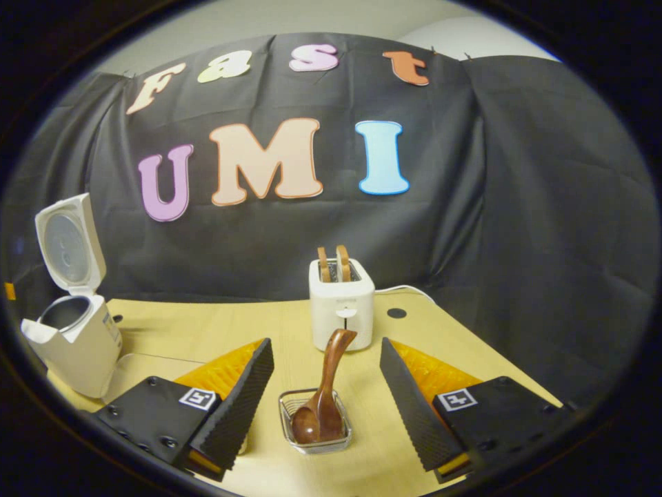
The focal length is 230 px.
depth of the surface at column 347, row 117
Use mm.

Approximately 653 mm.

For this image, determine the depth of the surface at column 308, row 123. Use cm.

Estimated at 64.2 cm.

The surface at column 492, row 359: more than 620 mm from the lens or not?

No

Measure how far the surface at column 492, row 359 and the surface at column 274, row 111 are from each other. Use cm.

It comes to 101.6 cm.

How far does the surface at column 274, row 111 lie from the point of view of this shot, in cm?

Maybe 61.4 cm.

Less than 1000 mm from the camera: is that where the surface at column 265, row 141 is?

Yes

